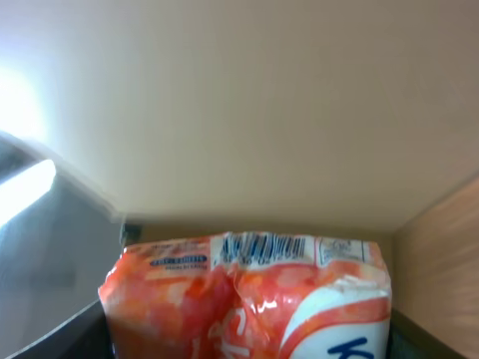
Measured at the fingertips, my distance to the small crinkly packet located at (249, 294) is 2 cm.
